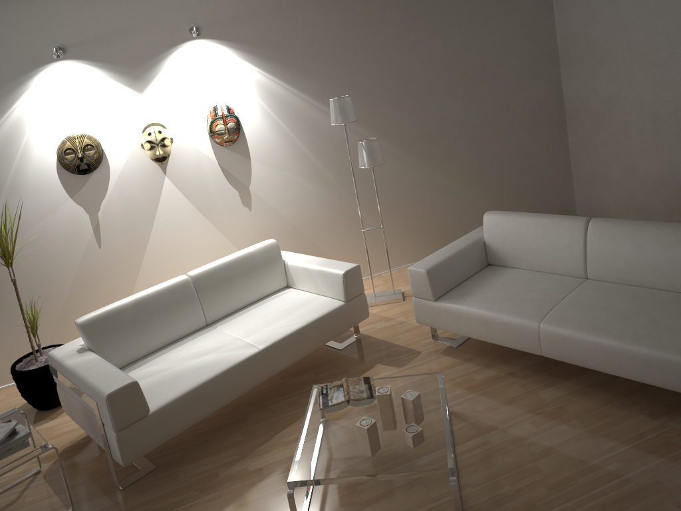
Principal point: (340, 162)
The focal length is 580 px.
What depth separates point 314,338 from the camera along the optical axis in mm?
3646

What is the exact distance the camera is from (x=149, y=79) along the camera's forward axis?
176 inches

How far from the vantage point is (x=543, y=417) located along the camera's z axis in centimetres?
294

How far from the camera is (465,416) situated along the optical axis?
3052mm

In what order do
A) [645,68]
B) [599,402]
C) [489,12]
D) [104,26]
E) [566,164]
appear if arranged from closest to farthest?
[599,402]
[104,26]
[645,68]
[489,12]
[566,164]

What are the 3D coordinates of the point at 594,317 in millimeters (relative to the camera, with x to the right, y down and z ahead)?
(1323, 806, 3036)

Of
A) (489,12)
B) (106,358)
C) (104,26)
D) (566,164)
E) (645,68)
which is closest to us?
(106,358)

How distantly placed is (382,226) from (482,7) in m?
2.27

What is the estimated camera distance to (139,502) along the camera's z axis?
2.85 metres

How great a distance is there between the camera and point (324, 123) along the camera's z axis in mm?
4956

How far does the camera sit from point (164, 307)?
3648 millimetres

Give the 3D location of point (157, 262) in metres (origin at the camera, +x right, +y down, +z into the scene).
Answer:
(-1.45, 0.80, 4.63)

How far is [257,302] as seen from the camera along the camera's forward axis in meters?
4.06

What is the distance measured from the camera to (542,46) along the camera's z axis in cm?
557

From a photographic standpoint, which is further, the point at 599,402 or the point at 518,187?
the point at 518,187

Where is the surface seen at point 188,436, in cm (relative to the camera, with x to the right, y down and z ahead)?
(-87, 156, 332)

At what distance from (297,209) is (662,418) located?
118 inches

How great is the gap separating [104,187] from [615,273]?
11.8ft

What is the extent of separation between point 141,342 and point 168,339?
0.17 metres

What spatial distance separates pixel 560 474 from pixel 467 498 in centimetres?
43

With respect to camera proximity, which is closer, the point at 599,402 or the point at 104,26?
the point at 599,402

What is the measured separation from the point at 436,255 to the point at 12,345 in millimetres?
3222

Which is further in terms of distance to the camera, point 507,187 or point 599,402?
point 507,187
